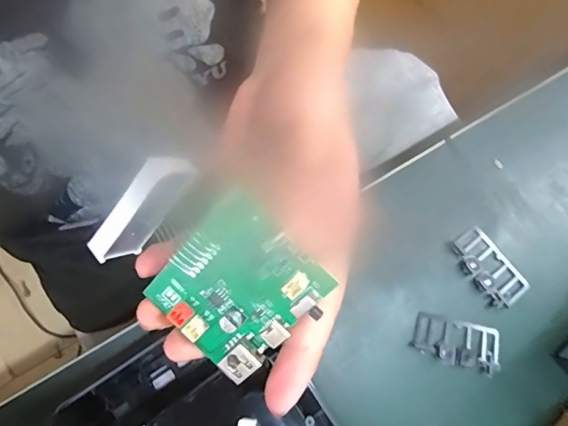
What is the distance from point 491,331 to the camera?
0.27 m

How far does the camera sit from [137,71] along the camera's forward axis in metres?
0.30

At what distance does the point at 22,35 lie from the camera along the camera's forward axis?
227 mm

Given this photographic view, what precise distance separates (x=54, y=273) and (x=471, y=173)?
0.41 meters

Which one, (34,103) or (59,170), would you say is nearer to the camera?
(34,103)

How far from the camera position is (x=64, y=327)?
1.02 meters

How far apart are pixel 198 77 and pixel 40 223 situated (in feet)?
0.74

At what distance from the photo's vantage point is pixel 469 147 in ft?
0.97

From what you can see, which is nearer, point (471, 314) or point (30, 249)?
point (471, 314)

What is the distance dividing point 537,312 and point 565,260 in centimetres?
4.0

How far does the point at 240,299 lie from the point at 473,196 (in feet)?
0.69

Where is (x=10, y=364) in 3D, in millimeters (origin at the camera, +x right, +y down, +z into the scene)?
(-641, 354, 994)

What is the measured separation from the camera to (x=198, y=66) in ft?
1.06

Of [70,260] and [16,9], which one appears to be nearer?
[16,9]

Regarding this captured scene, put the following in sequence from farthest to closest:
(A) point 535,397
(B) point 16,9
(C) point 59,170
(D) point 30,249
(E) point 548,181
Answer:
(D) point 30,249 > (C) point 59,170 > (E) point 548,181 > (A) point 535,397 > (B) point 16,9

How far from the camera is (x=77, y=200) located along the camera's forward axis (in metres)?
0.39

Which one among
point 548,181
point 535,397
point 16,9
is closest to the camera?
point 16,9

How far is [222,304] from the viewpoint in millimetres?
145

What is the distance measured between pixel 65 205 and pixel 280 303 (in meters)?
0.32

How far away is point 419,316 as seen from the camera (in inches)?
10.90

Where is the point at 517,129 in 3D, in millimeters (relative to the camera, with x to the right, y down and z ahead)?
(165, -59, 300)

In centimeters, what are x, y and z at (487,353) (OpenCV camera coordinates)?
(12.8, 8.8, 26.7)

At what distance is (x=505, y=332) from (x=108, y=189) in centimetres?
34.0
